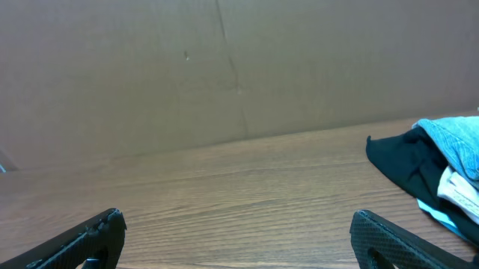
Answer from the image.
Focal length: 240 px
the black cloth at 405,155 distance along gripper axis: 295mm
hand lateral shift for the black cloth at 405,155: 290mm to the right
